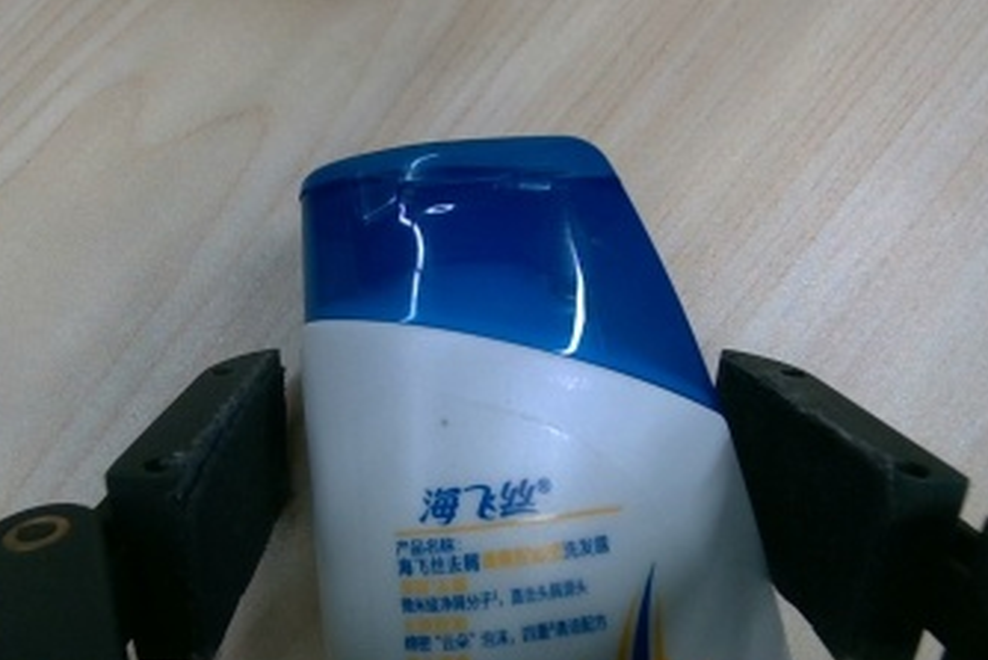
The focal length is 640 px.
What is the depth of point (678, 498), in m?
0.075
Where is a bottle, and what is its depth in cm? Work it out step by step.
Position in the image: (542, 569)
Endpoints: (308, 448), (717, 413)
Apparent size = sqrt((717 - 308)^2 + (448 - 413)^2) = 410 px
Real size ≈ 4.8 cm
Depth = focal length * real size / apparent size = 640 * 4.8 / 410 = 7.5 cm
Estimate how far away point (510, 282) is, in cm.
7.6
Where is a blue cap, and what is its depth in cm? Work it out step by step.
Position in the image: (477, 238)
Endpoints: (302, 200), (667, 278)
Apparent size = sqrt((667 - 302)^2 + (278 - 200)^2) = 373 px
Real size ≈ 4.8 cm
Depth = focal length * real size / apparent size = 640 * 4.8 / 373 = 8.2 cm
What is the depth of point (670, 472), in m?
0.075
